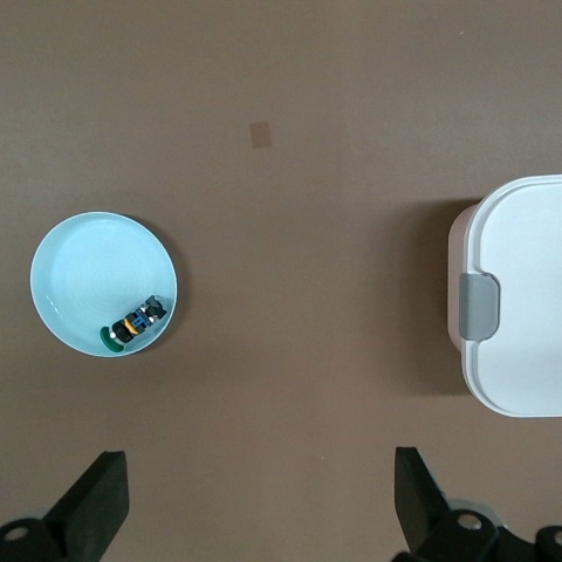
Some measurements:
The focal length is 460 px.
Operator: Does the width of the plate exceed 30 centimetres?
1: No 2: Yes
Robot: 1
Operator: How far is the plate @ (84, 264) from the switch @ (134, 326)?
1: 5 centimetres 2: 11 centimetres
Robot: 2
